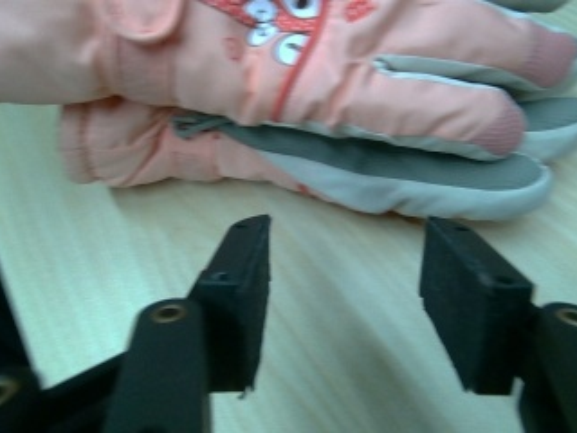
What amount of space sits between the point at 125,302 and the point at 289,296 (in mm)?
65

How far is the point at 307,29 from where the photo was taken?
123 millimetres

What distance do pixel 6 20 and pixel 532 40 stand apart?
0.16m

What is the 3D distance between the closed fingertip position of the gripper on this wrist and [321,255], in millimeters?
43

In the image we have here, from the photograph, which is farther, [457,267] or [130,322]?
[130,322]

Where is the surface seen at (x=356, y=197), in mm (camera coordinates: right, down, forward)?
(25, -7, 145)

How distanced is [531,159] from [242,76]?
102 mm

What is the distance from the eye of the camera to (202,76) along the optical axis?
0.12 m

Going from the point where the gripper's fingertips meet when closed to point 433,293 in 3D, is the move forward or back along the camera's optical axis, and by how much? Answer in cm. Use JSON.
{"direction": "back", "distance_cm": 2.0}

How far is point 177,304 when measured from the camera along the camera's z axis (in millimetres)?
70

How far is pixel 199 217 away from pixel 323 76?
83mm

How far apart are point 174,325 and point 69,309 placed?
0.12 meters

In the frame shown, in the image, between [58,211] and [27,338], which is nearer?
[27,338]

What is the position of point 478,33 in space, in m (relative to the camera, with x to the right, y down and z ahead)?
(0.060, -0.057, 0.119)

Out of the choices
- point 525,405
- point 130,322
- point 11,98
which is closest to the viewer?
point 525,405

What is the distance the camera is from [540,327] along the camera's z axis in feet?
0.21

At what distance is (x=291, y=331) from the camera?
0.14m

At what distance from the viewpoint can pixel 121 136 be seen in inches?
5.86

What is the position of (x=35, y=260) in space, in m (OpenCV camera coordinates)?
(-0.107, 0.019, 0.171)

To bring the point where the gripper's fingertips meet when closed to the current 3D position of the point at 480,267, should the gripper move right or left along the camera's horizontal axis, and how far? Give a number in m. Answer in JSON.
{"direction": "right", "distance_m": 0.022}

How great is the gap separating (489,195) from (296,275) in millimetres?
75

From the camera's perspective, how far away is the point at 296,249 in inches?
6.17

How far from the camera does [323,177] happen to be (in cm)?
14.5

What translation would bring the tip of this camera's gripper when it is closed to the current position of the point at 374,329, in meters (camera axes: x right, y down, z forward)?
(0.016, 0.033, 0.026)

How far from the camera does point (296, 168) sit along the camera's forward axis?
14.7 cm

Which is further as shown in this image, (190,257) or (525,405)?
(190,257)

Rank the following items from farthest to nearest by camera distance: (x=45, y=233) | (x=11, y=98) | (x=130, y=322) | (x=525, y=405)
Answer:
(x=45, y=233) → (x=130, y=322) → (x=11, y=98) → (x=525, y=405)
